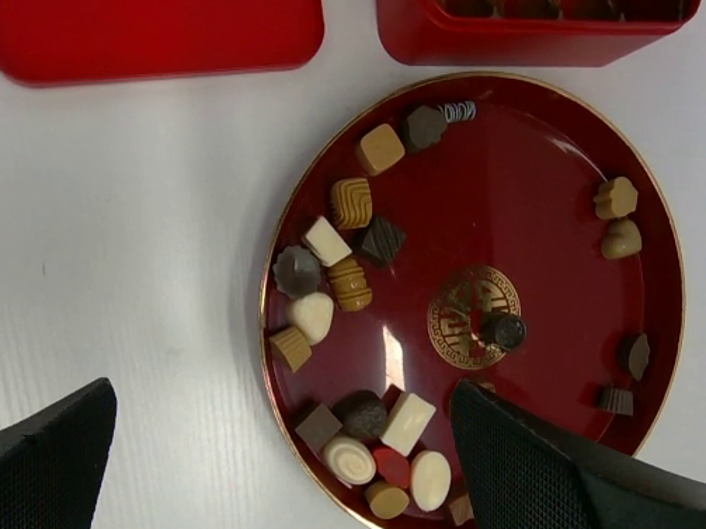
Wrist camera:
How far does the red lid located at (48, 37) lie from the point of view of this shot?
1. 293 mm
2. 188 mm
1
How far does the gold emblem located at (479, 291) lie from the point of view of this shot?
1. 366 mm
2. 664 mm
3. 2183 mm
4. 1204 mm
1
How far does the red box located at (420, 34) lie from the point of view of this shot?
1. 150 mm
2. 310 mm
2
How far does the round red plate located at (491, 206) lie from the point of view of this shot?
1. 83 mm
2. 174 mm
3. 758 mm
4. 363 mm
4
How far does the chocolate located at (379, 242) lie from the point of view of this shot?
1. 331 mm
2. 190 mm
1
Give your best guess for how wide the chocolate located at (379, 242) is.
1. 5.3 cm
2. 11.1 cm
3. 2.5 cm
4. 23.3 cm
3
